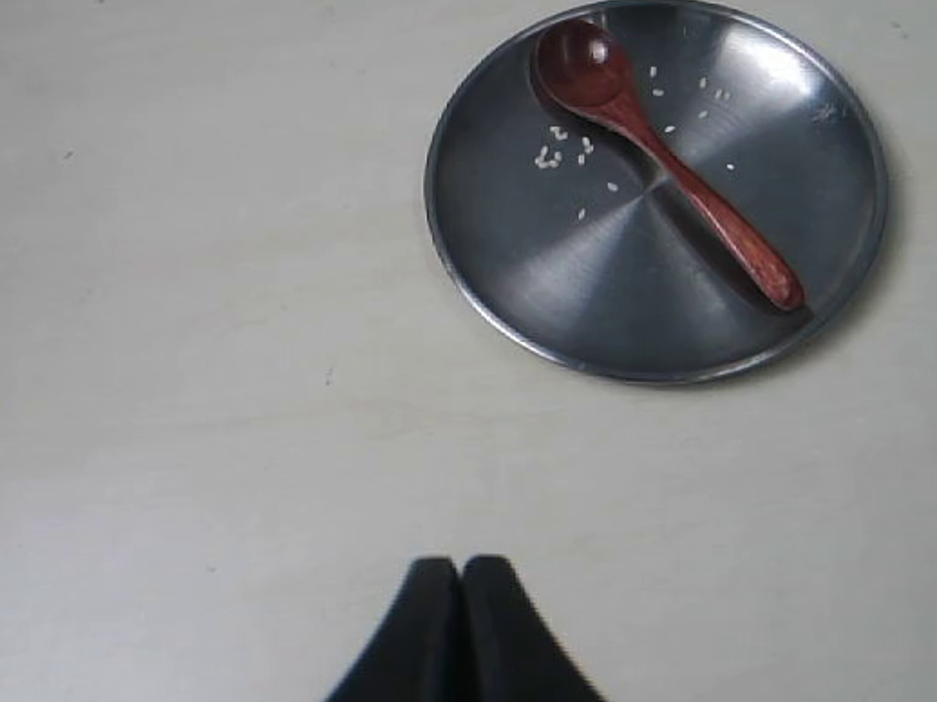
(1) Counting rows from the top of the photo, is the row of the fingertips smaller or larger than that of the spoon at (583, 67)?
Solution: Larger
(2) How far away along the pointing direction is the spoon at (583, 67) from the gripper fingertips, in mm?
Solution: ~357 mm
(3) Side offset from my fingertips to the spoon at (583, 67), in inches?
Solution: Right 2.5 in
